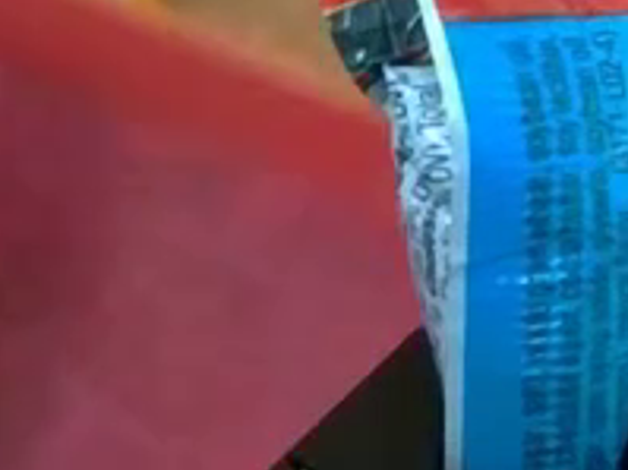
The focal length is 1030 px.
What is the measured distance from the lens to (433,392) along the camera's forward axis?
0.088 meters

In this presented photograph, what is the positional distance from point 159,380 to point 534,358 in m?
0.211

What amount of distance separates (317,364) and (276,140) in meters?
0.064

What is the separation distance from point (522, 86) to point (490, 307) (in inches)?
0.65

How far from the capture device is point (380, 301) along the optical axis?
29.3cm

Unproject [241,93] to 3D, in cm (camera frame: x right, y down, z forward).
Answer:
(-1.6, -3.2, 23.5)

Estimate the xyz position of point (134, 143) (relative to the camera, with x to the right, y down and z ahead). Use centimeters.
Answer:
(-4.6, -2.4, 27.6)

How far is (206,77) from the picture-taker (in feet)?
0.758

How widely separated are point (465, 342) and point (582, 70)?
22 millimetres

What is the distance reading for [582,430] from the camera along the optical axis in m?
0.079

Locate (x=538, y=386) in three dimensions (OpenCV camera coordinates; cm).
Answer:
(1.7, 1.2, 7.7)

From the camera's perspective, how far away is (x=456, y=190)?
0.073 m

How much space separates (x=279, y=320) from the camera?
0.286 m

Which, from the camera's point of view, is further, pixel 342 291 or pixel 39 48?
pixel 342 291

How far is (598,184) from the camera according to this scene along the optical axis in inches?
2.87

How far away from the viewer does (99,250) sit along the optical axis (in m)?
0.274

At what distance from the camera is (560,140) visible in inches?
2.84

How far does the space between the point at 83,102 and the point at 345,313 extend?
9.1 centimetres
